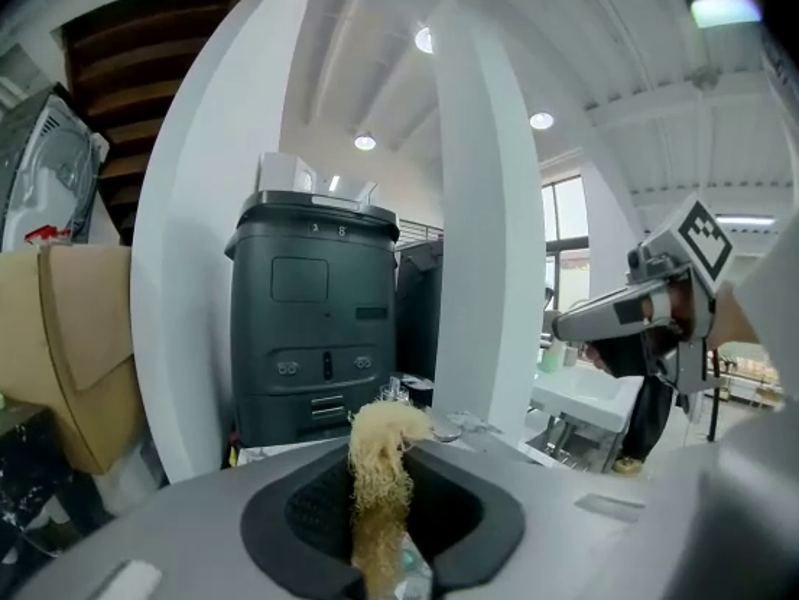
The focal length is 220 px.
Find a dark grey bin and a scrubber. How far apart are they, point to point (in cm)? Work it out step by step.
Dark grey bin: at (312, 328), depth ≈ 60.3 cm
Scrubber: at (383, 472), depth ≈ 9.0 cm
Offset in the image plane ≈ 20.8 cm
Depth offset = 60.3 − 9.0 = 51.3 cm
Straight-line distance = √(offset in the image plane² + depth offset²) = √(20.8² + 51.3²) = 55.4 cm
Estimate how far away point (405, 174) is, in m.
5.08
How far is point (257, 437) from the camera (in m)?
0.58
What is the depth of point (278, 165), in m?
1.31
